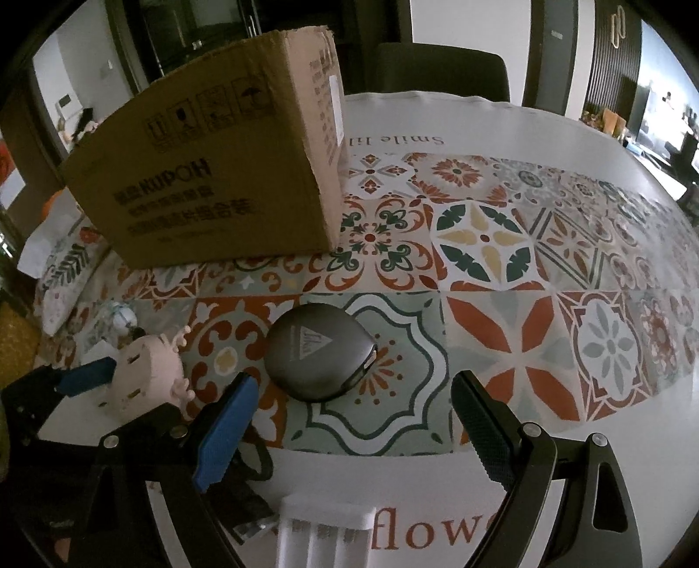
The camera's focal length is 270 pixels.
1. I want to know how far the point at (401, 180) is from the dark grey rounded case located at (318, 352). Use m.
roughly 0.189 meters
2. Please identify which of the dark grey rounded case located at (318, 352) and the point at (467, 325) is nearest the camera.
the dark grey rounded case located at (318, 352)
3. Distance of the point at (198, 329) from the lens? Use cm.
roughly 17.4 centimeters
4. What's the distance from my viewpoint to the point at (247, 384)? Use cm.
roughly 10.0 centimeters
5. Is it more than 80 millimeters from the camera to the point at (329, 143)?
yes
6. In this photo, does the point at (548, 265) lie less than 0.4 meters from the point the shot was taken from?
yes
